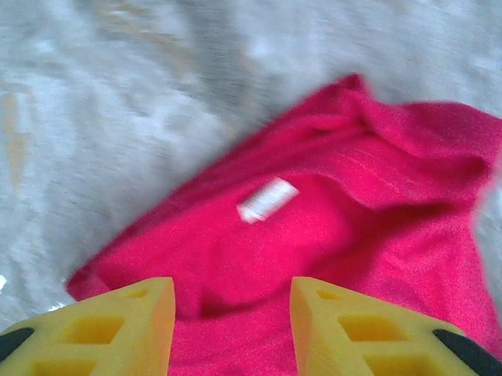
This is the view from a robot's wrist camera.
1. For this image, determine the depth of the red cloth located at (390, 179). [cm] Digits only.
20.1
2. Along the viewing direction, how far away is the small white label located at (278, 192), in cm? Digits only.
19.4
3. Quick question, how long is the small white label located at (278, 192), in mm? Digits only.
34
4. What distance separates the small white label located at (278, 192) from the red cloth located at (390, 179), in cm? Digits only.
6.8
